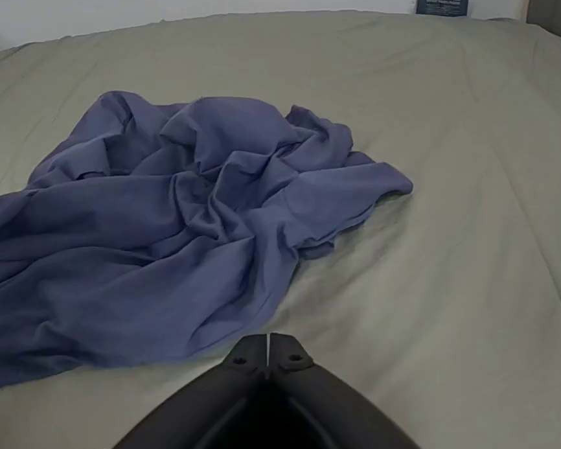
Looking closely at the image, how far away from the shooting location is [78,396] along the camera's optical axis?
8.44 inches

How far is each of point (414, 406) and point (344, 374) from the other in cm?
5.1

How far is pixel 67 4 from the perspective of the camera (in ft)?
3.00

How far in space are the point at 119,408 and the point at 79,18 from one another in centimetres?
121.1

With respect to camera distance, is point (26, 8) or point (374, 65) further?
point (26, 8)

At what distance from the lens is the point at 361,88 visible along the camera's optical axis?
49.6 cm

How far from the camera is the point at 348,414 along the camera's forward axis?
74 mm

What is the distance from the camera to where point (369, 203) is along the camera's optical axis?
0.31m

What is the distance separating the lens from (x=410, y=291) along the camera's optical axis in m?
0.27

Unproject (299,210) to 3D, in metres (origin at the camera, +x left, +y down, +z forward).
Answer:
(-0.015, -0.011, 0.287)

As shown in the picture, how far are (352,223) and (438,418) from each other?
0.17m

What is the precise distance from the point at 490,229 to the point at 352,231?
0.427ft

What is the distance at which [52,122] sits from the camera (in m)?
0.48

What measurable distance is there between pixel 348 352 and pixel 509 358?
0.12 meters

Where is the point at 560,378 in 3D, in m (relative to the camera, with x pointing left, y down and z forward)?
(-0.201, 0.117, 0.204)

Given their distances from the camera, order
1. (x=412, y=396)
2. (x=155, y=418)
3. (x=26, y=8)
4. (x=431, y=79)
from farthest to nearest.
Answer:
(x=26, y=8) > (x=431, y=79) > (x=412, y=396) > (x=155, y=418)

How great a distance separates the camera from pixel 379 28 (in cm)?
71.6

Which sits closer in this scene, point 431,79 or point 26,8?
point 431,79

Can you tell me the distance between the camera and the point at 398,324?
0.25 m

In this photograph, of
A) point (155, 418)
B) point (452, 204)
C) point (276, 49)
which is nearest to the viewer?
point (155, 418)

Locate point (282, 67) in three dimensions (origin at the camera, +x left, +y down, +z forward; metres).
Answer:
(-0.004, -0.257, 0.566)

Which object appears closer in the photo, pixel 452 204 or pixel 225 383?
pixel 225 383

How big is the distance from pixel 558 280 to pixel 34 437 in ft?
1.38
